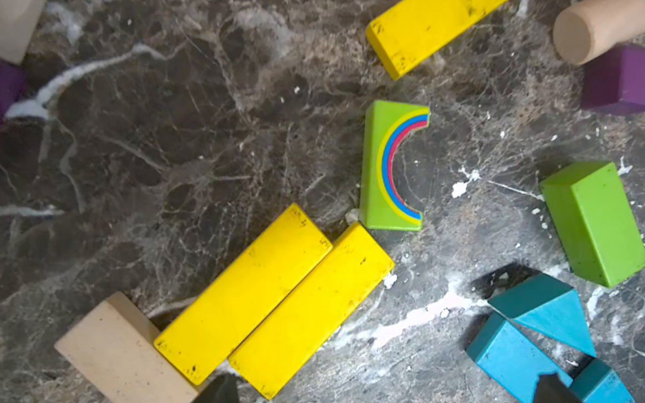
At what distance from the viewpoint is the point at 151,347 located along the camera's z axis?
19.4 centimetres

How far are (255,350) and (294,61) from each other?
0.139m

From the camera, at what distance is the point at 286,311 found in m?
0.194

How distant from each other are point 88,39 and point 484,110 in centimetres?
20.6

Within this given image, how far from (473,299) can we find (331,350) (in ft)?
0.285

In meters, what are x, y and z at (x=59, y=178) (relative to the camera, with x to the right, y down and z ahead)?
(-0.122, -0.011, 0.201)

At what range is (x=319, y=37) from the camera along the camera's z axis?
19.8 centimetres

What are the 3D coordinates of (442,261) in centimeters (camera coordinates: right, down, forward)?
(7.1, 3.3, 20.9)

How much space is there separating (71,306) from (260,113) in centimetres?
12.6

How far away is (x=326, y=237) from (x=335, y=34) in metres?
0.102

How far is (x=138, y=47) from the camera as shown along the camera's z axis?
197 millimetres

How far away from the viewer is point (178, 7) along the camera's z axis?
196 millimetres

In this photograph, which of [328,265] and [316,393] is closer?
[328,265]

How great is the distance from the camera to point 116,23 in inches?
7.71

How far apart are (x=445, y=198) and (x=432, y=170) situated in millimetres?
18

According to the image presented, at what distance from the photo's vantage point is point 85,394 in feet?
0.688

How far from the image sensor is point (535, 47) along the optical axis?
0.658 feet

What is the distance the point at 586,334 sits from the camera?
0.185m

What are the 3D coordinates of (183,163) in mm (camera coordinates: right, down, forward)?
(-68, -18, 202)
